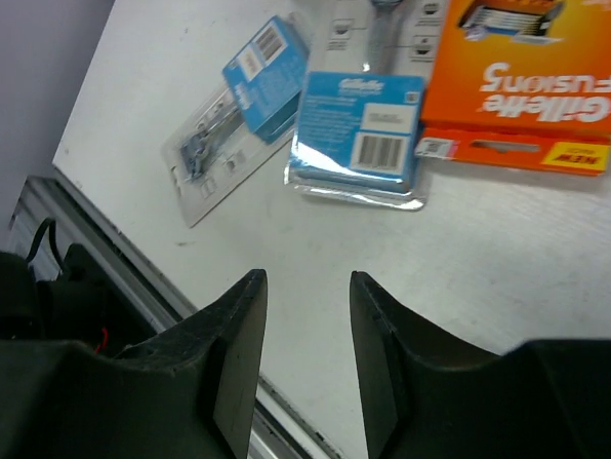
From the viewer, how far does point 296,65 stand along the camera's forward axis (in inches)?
12.25

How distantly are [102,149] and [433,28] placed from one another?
16.31 inches

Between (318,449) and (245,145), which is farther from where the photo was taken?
(245,145)

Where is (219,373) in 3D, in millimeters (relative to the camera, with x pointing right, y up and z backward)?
(-17, -29, -82)

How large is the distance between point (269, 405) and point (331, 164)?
0.188 metres

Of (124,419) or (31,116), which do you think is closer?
(124,419)

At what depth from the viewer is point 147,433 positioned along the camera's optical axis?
5.4 centimetres

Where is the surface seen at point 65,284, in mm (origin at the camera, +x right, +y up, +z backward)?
(-243, -56, -407)

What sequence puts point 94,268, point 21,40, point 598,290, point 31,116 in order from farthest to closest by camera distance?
point 31,116
point 21,40
point 94,268
point 598,290

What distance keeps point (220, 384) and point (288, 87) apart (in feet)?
0.884

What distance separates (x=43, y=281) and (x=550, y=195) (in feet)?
1.429

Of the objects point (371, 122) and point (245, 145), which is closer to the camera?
point (371, 122)

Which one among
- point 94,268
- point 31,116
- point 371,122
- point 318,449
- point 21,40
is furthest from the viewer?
point 31,116

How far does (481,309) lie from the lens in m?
0.235

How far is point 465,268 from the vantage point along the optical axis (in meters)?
0.243

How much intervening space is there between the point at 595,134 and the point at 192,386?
0.220m

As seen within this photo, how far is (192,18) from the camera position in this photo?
1.429 ft

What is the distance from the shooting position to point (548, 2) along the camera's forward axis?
0.703 feet

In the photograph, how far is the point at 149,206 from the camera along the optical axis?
1.410 ft

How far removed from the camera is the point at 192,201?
39.0cm

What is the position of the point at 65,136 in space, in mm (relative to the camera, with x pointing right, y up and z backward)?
(-341, 133, -568)

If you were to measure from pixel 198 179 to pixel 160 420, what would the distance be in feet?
1.158

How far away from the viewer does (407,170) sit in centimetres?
24.7
